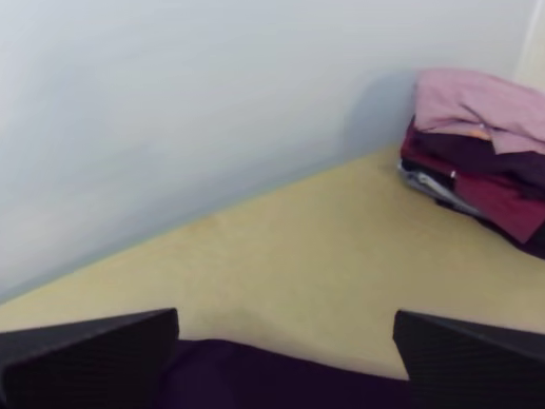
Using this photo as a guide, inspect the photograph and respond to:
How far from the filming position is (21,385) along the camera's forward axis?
0.04 meters

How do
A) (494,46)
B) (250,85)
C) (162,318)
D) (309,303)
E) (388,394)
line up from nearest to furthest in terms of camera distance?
(162,318), (388,394), (309,303), (250,85), (494,46)

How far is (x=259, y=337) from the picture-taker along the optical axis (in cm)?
39.7

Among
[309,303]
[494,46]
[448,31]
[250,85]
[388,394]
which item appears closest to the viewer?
[388,394]

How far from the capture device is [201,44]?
1.336ft

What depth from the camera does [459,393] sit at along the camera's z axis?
6.7 centimetres

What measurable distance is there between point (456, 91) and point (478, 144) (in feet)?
0.27

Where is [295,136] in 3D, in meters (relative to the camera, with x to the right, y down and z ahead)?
(0.037, -0.111, 0.586)

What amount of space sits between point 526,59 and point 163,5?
910 millimetres

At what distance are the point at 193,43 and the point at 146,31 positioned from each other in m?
0.06

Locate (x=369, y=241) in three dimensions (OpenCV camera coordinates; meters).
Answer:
(0.132, 0.050, 0.481)

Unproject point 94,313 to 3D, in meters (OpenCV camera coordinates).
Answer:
(-0.234, 0.139, 0.419)

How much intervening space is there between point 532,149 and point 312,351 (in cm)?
39.0

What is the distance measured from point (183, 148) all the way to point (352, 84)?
28.8 cm

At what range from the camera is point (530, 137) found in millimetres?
392

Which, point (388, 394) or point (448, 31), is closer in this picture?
point (388, 394)

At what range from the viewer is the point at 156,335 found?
0.09m

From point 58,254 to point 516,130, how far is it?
685mm

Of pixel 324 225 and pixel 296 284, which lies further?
pixel 324 225

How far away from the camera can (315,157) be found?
642 mm

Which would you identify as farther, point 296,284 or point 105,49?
point 296,284

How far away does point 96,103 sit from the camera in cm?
38.9

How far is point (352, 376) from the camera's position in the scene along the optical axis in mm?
355
